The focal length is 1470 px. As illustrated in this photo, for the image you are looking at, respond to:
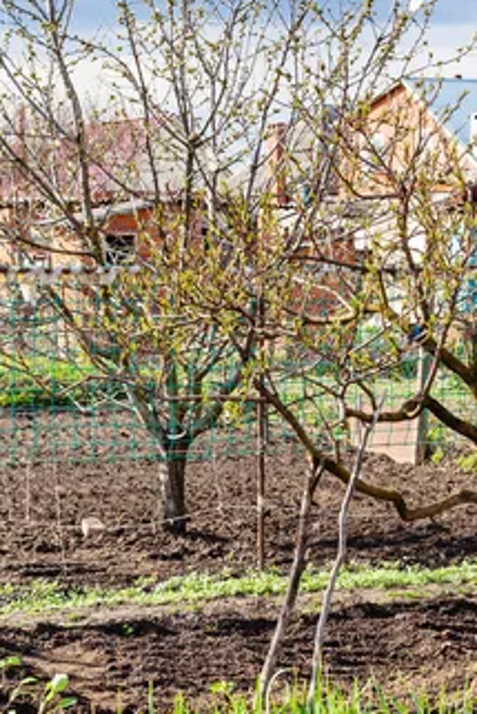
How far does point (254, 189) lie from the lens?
877cm

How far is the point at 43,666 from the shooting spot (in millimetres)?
5605

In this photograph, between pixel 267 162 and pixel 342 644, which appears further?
pixel 267 162

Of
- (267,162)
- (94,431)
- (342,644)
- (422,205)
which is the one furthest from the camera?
(94,431)

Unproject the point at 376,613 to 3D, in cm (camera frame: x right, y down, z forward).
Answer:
(62, 115, 652)

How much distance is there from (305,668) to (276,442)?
5768 mm

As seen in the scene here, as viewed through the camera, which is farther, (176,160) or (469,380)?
(176,160)

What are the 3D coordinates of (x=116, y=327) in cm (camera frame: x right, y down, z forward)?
(-46, -11, 562)

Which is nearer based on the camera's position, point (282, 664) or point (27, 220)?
point (282, 664)

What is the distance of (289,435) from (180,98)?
425 centimetres

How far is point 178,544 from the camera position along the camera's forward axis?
829cm

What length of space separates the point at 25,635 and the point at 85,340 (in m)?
2.37

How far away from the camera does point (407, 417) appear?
17.2 feet

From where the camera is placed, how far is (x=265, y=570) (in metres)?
7.63

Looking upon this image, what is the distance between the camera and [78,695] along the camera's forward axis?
5194 mm

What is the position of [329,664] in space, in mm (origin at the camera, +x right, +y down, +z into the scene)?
(357, 1210, 5709)

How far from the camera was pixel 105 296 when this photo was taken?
25.9ft

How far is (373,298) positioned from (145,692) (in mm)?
1647

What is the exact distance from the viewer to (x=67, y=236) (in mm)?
9211

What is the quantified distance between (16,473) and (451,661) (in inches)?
239

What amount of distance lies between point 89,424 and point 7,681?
840cm

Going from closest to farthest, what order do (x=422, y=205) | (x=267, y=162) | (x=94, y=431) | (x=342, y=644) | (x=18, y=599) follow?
(x=422, y=205), (x=342, y=644), (x=18, y=599), (x=267, y=162), (x=94, y=431)

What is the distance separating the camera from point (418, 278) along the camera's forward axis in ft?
15.9
